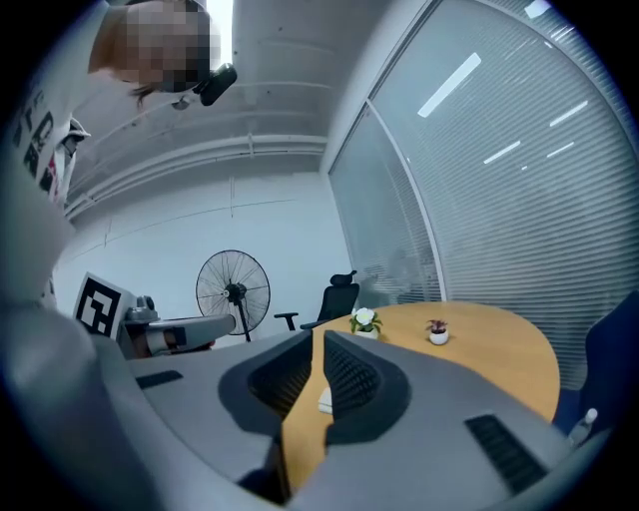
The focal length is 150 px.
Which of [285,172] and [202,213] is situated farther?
[285,172]

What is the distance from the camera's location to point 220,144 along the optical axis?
1325 mm

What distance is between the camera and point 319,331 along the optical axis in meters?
0.786

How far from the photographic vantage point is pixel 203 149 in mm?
1270

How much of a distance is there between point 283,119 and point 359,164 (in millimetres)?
1765

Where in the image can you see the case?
(323, 399)

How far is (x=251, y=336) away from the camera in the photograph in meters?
1.559

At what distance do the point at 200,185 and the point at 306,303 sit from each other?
225.7cm

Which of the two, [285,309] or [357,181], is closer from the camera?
[357,181]

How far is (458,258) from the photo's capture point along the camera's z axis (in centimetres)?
64.1

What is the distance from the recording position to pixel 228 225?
172.6 centimetres

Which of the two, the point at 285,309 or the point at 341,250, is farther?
the point at 341,250

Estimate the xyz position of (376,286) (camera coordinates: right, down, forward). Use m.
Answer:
(0.526, 0.299, 1.387)

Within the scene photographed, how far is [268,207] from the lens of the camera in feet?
6.217

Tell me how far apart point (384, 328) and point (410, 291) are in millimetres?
523

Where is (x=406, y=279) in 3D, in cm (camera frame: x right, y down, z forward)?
(63.2, 17.9, 103.2)

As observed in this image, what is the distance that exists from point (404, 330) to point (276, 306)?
57.74 inches

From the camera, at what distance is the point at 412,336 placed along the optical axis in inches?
19.24
